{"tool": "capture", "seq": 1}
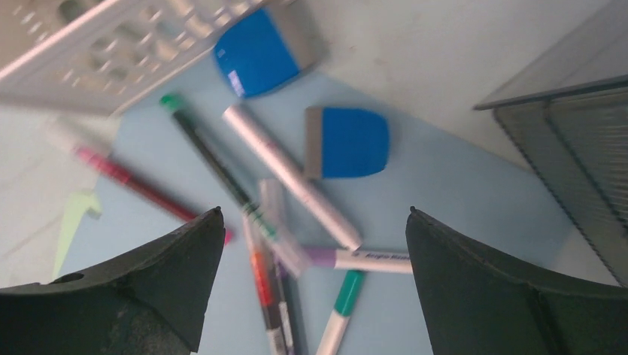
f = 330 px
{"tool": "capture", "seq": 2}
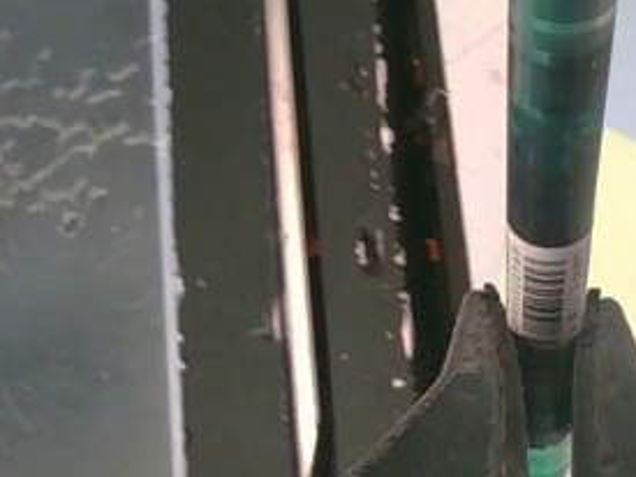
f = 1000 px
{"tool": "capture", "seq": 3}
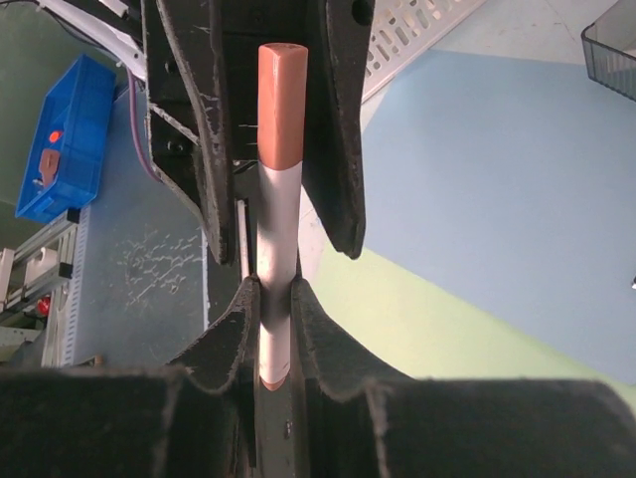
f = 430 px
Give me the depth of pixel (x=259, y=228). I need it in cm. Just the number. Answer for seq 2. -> 43.0
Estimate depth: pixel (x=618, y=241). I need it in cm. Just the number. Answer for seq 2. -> 32.0
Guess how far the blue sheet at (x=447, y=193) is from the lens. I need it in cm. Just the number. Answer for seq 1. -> 22.0
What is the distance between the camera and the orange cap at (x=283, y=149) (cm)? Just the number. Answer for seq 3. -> 11.5
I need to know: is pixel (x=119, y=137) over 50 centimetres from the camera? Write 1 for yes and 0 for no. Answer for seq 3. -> 1
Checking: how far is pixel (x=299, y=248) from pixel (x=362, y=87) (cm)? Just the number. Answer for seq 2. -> 7.0
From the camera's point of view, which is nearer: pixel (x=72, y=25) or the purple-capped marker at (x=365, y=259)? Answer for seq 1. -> pixel (x=72, y=25)
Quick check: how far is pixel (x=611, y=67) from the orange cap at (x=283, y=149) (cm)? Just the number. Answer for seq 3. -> 31.8
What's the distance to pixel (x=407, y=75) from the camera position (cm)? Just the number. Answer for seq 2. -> 39.8
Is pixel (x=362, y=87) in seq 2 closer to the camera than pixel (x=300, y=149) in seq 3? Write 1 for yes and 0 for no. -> 0
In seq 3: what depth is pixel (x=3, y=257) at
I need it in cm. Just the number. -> 92.6
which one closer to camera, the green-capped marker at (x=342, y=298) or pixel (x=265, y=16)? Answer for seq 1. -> pixel (x=265, y=16)
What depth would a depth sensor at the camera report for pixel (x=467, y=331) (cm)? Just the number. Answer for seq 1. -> 8.8
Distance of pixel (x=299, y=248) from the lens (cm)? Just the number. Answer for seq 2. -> 41.5
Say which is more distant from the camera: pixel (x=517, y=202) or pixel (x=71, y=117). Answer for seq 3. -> pixel (x=71, y=117)
